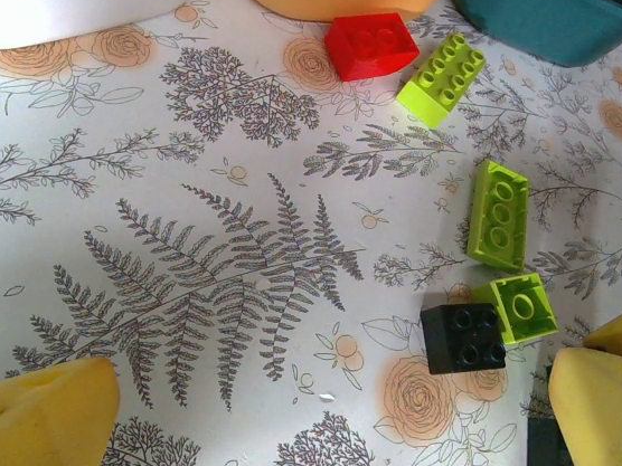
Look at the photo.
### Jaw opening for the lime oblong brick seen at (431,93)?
3.0cm.

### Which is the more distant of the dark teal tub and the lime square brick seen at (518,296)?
The dark teal tub.

